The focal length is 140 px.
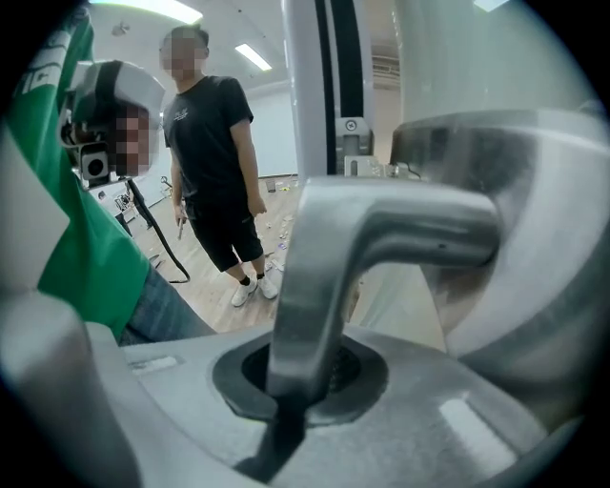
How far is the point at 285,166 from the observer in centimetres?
390.8

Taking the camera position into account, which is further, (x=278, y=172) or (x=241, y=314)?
(x=278, y=172)

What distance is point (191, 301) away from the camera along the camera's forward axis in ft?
3.752

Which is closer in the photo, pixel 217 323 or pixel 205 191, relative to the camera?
pixel 205 191

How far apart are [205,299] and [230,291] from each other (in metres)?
0.269

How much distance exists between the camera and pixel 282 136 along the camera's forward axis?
11.191 ft

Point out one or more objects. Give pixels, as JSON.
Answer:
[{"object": "metal door handle", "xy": [381, 233]}]

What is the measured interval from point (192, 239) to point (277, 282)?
1898 mm

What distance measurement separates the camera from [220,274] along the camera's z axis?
1420 mm

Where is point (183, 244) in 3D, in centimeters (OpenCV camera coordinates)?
(-206.6, 0.3, 196.5)

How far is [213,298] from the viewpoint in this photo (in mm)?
1176

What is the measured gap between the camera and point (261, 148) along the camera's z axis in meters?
3.585

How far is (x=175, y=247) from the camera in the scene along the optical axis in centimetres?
191.8

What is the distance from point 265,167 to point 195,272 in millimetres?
3617

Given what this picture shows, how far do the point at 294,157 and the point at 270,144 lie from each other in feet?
2.560

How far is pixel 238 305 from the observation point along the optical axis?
1131mm

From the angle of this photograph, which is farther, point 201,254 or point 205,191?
point 201,254

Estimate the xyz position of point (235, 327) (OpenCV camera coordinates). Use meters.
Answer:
(-0.565, 0.653, 0.975)
